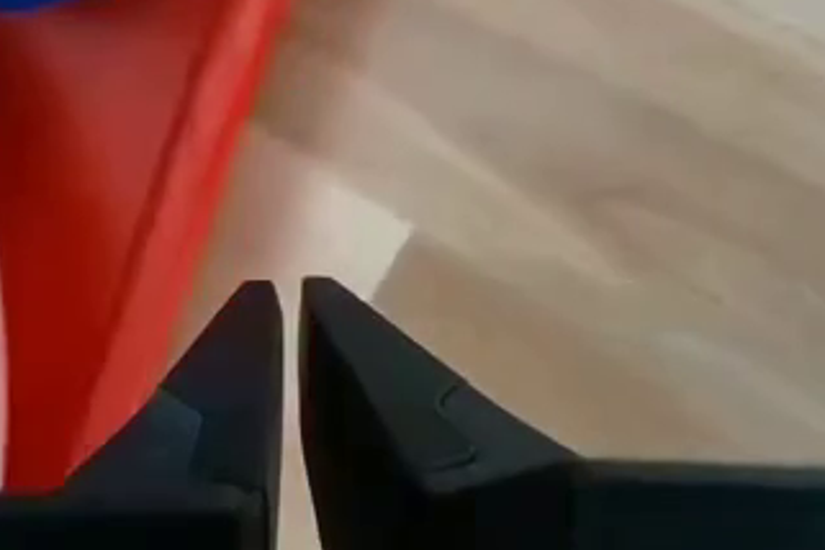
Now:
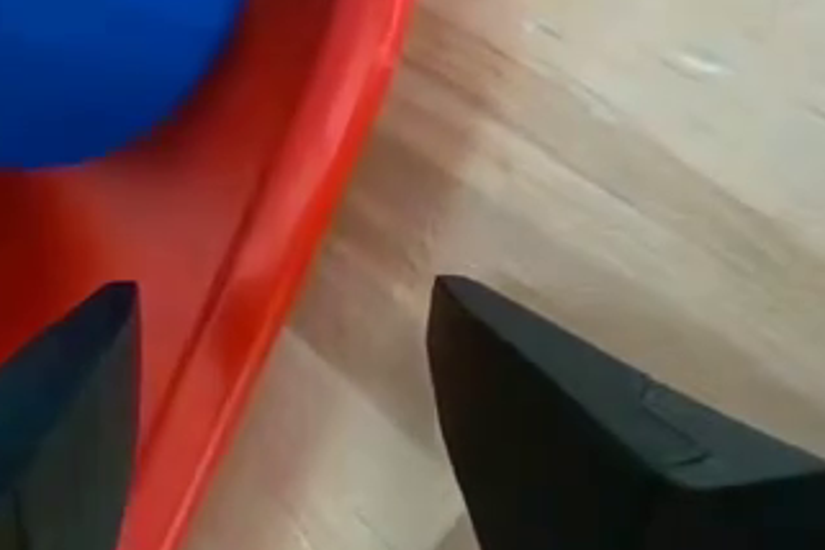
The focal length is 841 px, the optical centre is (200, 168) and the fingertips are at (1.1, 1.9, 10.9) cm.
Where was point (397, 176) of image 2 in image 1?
out of view
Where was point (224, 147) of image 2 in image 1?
out of view
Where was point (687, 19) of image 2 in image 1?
out of view
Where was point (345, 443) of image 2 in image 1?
[314, 210]
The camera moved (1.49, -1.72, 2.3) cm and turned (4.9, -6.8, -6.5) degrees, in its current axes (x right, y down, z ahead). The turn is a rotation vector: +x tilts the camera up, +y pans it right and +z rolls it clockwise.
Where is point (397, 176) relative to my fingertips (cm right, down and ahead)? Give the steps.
Same point in image 1: out of view, so can't triangulate
Estimated depth: about 12.4 cm
Right of the camera = (x - centre x) * depth / focal length = (397 - 200) * 12.4 / 841 = 2.9 cm
Down from the camera = (y - centre y) * depth / focal length = (176 - 168) * 12.4 / 841 = 0.1 cm
Offset = (right, down, depth) - fingertips = (2.9, 0.1, 12.4) - (1.1, 1.9, 10.9) = (1.8, -1.8, 1.5) cm
Between the fingers? no
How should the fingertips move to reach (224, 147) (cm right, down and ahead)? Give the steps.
Same point in image 1: out of view, so can't triangulate
Estimated depth: about 13.3 cm
Right of the camera = (x - centre x) * depth / focal length = (224 - 200) * 13.3 / 841 = 0.4 cm
Down from the camera = (y - centre y) * depth / focal length = (147 - 168) * 13.3 / 841 = -0.3 cm
Offset = (right, down, depth) - fingertips = (0.4, -0.3, 13.3) - (1.1, 1.9, 10.9) = (-0.7, -2.2, 2.4) cm
Between the fingers? no
